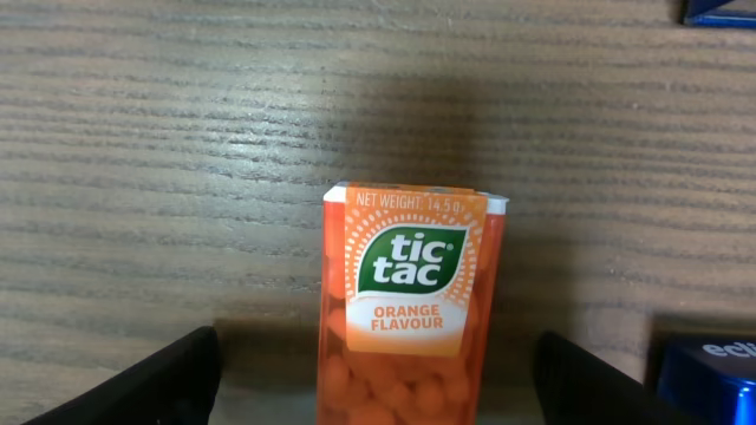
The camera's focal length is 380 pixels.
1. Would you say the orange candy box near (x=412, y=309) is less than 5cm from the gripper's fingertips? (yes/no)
Yes.
